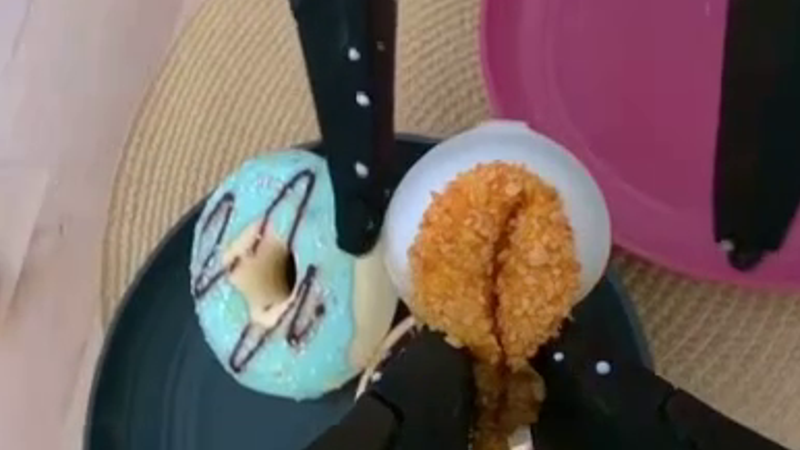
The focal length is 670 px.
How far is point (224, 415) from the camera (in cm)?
24.8
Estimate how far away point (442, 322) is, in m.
0.088
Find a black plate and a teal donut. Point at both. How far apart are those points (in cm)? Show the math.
Black plate: pixel (181, 422), depth ≈ 24.8 cm
Teal donut: pixel (291, 343), depth ≈ 21.1 cm
Gap in the image plane ≈ 6.1 cm
Depth gap = 24.8 - 21.1 = 3.7 cm
Distance = √(gap in the image plane² + depth gap²) = √(6.1² + 3.7²) = 7.1 cm
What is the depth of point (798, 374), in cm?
21.0
